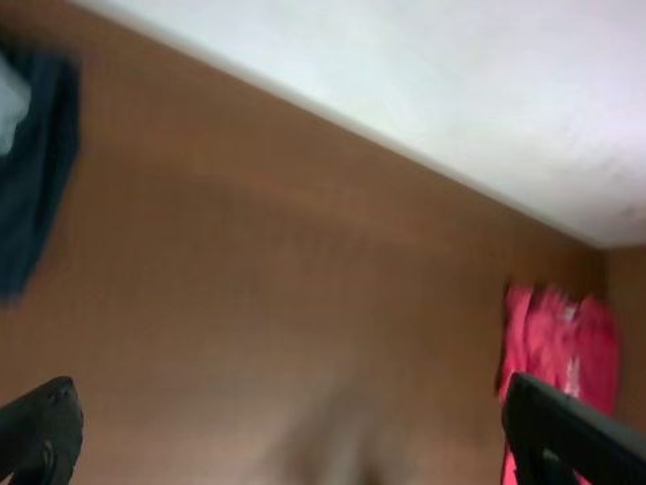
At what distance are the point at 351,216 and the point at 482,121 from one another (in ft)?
0.690

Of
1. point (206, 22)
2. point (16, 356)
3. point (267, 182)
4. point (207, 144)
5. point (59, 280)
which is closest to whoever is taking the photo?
point (16, 356)

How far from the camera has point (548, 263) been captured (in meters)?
0.892

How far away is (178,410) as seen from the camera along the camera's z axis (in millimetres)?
447

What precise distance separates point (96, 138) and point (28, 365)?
231 mm

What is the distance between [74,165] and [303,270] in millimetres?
287

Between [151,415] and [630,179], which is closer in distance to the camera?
[151,415]

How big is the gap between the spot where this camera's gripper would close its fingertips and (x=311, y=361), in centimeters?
46.8

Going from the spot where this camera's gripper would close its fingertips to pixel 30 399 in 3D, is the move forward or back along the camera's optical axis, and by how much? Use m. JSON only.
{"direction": "back", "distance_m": 0.018}

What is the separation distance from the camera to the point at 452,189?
756 mm

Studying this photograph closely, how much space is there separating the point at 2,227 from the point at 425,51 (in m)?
0.440

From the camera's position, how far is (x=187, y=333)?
464mm

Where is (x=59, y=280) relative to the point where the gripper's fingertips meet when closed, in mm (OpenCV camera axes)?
(-245, 3, 306)

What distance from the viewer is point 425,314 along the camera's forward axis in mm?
675

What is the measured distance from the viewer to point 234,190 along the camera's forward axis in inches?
20.56

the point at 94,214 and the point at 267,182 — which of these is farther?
the point at 267,182

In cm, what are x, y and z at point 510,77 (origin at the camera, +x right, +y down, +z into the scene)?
(20.7, -18.3, 49.4)

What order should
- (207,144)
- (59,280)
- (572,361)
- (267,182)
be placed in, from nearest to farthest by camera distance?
(59,280) → (207,144) → (267,182) → (572,361)

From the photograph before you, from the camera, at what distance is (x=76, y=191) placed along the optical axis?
0.421 m

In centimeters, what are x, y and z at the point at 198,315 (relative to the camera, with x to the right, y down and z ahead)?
(-13.7, 8.1, 47.4)

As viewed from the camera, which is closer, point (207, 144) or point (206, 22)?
point (206, 22)

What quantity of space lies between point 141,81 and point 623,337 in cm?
102.5

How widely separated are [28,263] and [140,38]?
0.280 meters

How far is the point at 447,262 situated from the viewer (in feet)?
2.366

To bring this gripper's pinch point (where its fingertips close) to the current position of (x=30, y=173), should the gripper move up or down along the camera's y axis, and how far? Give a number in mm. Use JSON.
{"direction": "up", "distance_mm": 95}

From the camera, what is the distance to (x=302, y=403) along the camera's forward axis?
0.532m

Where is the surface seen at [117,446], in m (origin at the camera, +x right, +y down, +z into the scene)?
(-0.199, 0.198, 0.409)
